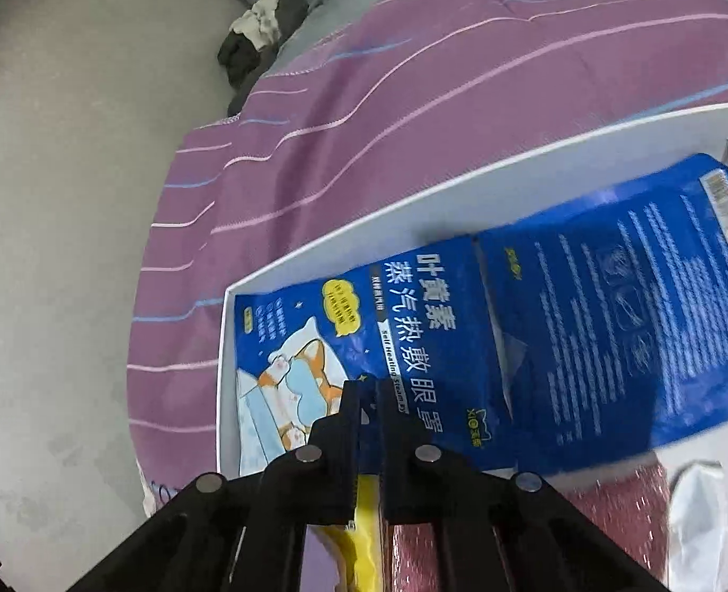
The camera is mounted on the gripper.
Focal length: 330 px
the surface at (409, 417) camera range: 94 mm.
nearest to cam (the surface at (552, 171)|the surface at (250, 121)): The surface at (552, 171).
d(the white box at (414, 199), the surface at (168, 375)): 185 mm.
